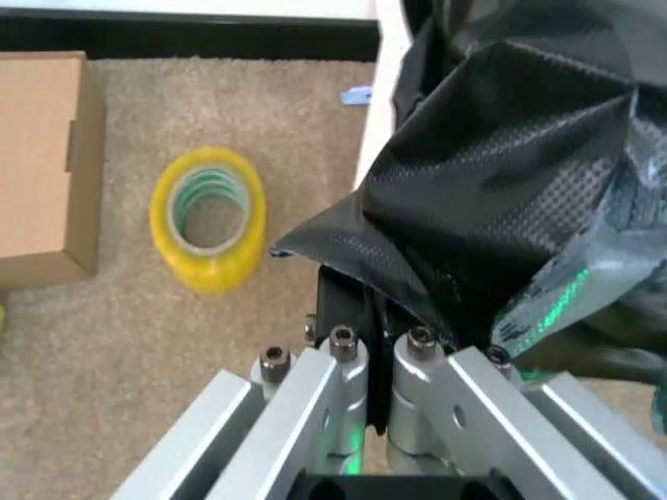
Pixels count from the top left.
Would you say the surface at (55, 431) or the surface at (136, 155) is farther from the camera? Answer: The surface at (136, 155).
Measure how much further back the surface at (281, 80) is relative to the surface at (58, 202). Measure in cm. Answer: About 14.0 centimeters.
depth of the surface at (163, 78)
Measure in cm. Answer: About 40.7 centimeters.
